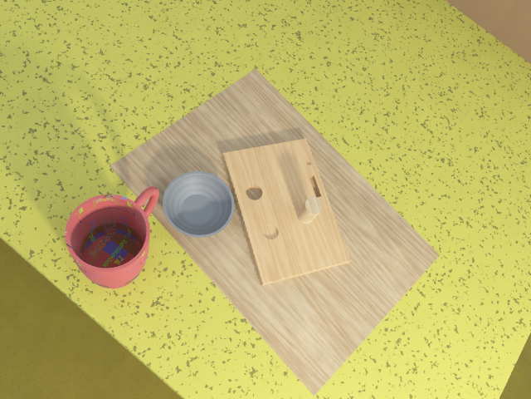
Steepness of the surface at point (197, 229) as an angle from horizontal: 38°
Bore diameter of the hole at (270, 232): 20 millimetres
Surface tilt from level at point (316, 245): 0°
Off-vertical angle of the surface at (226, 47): 90°
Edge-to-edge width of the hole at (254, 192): 22 millimetres
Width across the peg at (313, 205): 23 millimetres
